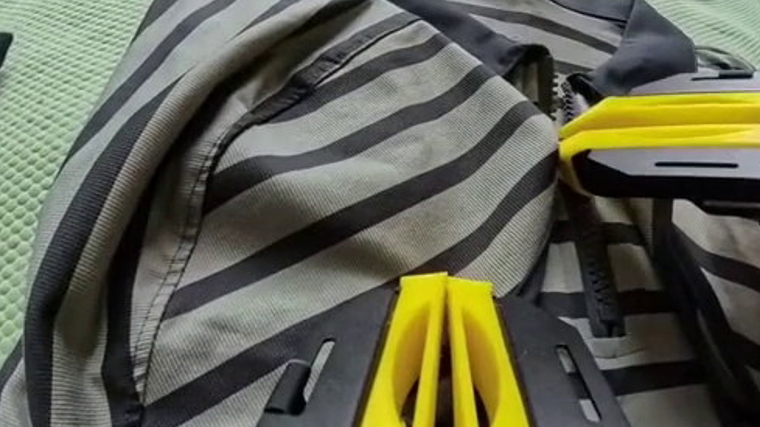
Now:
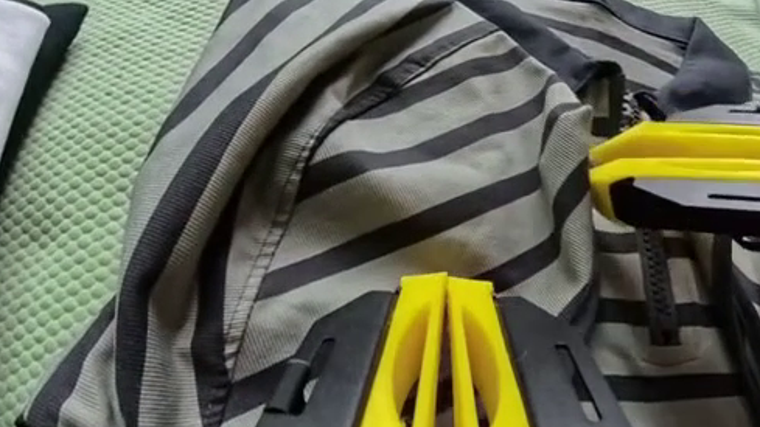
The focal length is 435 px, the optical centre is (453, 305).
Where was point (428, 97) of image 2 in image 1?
[342, 94]
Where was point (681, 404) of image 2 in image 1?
[640, 396]
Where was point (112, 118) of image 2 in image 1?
[33, 145]
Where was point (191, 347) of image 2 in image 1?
[102, 371]
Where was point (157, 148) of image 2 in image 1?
[64, 171]
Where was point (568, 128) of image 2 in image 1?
[499, 114]
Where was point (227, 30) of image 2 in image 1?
[140, 45]
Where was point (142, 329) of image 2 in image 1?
[48, 358]
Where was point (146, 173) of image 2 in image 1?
[52, 197]
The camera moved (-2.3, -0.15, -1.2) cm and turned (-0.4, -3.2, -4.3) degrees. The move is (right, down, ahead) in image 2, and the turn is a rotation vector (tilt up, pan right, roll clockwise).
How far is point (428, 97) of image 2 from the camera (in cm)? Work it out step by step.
Match in image 1: (342, 94)
Lens distortion: too large to triangulate
Depth ≈ 21.4 cm
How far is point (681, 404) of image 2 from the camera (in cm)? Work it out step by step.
Match in image 1: (640, 396)
Lens distortion: too large to triangulate
Depth ≈ 19.3 cm
